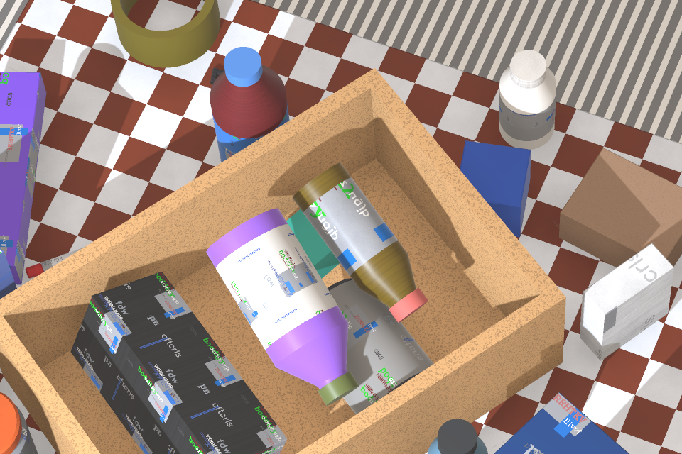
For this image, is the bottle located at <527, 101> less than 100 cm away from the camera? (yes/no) no
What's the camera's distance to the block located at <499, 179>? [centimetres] 219 cm
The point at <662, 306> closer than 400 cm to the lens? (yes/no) yes
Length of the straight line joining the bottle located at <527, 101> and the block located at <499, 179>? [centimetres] 7 cm
